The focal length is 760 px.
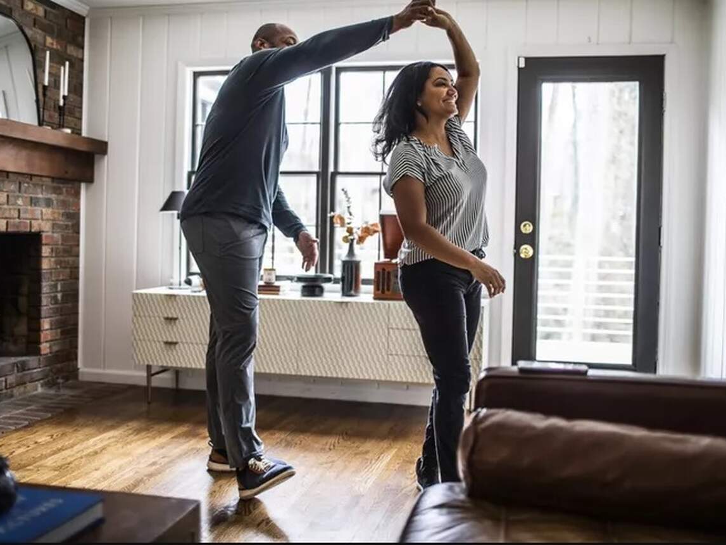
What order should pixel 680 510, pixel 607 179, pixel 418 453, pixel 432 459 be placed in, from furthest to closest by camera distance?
pixel 607 179 → pixel 418 453 → pixel 432 459 → pixel 680 510

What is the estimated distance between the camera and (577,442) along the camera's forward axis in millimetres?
1361

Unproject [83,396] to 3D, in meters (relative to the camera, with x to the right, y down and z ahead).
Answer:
(-1.60, 0.71, 4.35)

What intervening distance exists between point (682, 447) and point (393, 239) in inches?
106

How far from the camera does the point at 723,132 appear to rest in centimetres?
367

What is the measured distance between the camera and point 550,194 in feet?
13.8

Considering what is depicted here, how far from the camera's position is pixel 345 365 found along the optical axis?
12.9 feet

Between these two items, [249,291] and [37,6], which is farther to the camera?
[37,6]

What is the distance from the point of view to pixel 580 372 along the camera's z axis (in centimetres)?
154

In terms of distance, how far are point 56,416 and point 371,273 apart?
1858 millimetres

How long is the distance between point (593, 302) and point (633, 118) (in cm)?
103

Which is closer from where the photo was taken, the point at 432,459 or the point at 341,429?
the point at 432,459

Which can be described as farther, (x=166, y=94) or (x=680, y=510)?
(x=166, y=94)

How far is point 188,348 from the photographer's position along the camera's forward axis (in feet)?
13.7

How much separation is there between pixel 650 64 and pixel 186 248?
290 centimetres

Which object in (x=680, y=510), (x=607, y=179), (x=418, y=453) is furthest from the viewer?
(x=607, y=179)

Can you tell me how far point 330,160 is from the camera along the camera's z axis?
4467mm

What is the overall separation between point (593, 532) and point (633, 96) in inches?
133

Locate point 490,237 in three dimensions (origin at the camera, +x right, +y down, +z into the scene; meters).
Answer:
(0.72, -0.19, 4.25)

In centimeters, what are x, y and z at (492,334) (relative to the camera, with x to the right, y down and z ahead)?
(73, 35, 426)

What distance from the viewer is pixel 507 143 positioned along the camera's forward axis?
13.8 feet

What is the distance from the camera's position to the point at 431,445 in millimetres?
2576

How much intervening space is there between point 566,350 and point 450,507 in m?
3.01
